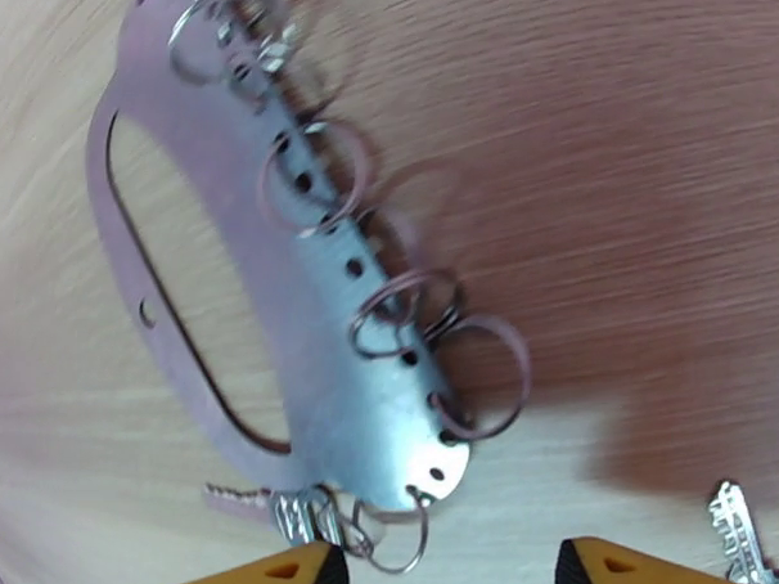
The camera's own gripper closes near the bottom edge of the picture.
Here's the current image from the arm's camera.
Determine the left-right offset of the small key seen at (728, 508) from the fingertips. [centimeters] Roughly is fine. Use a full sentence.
The left/right gap between the gripper fingers and the small key seen at (728, 508) measures 5 centimeters right.
